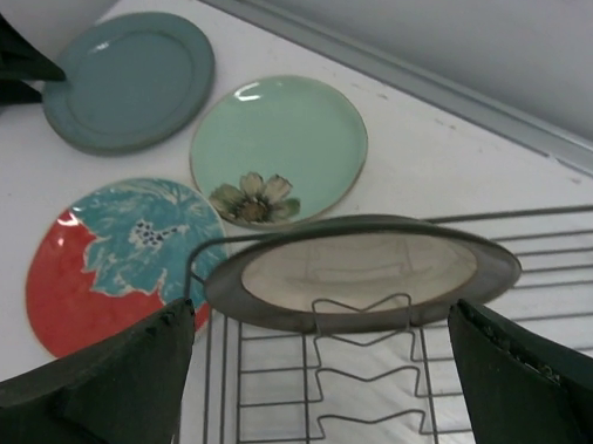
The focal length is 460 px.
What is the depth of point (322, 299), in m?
0.38
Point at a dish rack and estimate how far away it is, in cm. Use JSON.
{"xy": [314, 423], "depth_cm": 40.7}
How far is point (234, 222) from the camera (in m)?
0.48
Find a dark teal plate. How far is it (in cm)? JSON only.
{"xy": [140, 69], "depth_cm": 59.2}
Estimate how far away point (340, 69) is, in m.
0.57
